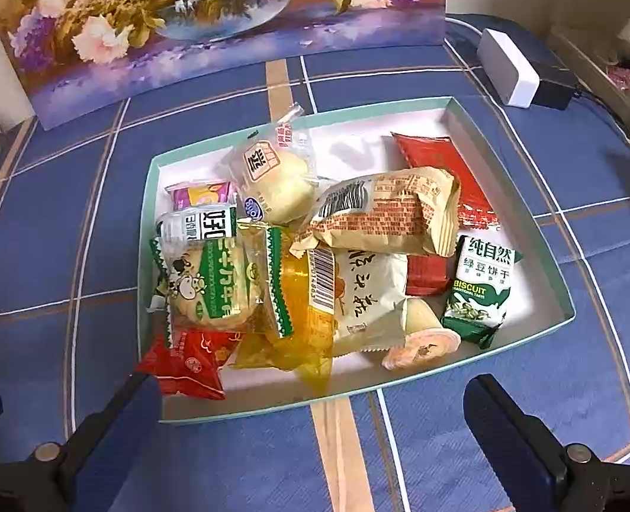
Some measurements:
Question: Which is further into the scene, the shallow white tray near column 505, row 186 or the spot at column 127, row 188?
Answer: The spot at column 127, row 188, by depth.

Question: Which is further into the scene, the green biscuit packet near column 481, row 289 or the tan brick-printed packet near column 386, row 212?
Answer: The green biscuit packet, by depth.

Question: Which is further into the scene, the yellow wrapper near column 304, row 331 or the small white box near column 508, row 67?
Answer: The small white box, by depth.

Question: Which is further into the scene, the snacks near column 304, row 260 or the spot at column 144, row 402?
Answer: The snacks near column 304, row 260, by depth.

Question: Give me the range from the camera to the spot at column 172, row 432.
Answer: I'd estimate 21.5 centimeters.

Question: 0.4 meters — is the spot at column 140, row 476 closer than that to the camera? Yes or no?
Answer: Yes

